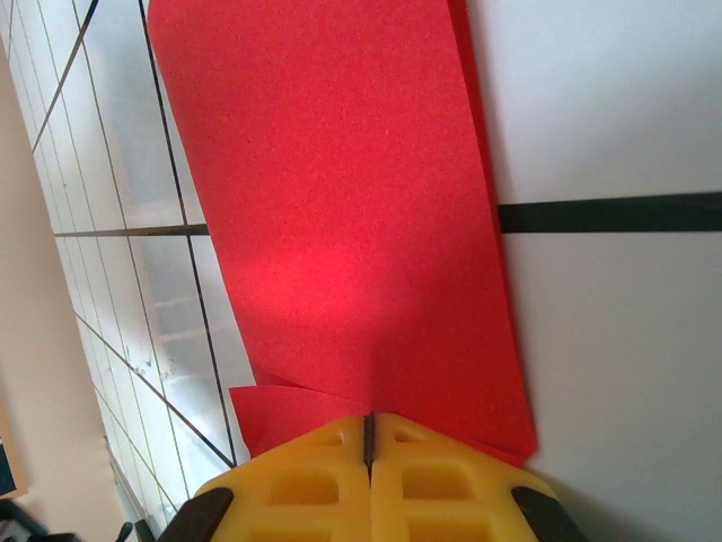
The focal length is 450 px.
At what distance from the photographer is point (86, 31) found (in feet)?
0.696

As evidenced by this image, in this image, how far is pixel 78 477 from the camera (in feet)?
2.042

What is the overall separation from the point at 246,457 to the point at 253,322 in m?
0.070

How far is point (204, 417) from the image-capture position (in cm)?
20.4

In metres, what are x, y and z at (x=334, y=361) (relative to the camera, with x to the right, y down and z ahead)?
(-0.006, 0.020, 0.103)

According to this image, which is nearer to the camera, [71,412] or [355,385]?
[355,385]

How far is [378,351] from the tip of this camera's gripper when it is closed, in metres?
0.020

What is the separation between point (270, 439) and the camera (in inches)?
5.42

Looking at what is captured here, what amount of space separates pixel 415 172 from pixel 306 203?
3.3 centimetres

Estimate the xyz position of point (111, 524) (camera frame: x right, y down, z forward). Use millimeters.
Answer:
(-370, 369, 654)

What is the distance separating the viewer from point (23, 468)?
1.919 ft

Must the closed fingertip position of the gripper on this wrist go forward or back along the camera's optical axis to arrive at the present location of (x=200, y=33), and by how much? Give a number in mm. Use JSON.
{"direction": "forward", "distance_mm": 20}

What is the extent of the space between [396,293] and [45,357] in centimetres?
66.6

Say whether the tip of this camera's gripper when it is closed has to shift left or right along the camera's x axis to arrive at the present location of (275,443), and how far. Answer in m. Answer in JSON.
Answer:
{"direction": "left", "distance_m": 0.028}

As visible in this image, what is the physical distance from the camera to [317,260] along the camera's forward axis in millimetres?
98

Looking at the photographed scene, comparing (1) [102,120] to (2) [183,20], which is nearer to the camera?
(2) [183,20]

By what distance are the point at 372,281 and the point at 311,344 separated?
32 mm

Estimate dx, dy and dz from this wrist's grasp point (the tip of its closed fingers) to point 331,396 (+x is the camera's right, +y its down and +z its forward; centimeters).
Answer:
(-0.9, -0.5, 1.4)

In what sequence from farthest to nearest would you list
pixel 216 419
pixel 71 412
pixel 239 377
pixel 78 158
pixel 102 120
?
1. pixel 71 412
2. pixel 78 158
3. pixel 102 120
4. pixel 216 419
5. pixel 239 377

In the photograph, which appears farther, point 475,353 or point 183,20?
point 183,20

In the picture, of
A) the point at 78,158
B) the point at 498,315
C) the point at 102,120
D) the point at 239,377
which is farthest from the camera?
the point at 78,158

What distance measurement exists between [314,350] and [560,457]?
61 millimetres

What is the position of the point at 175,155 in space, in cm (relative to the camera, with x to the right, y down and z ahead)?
(-6.5, -4.2, 15.6)

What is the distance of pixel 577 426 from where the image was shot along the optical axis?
60 millimetres

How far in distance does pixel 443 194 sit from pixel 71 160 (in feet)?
1.171

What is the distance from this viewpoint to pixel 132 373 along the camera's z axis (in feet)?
1.089

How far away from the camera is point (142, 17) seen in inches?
5.95
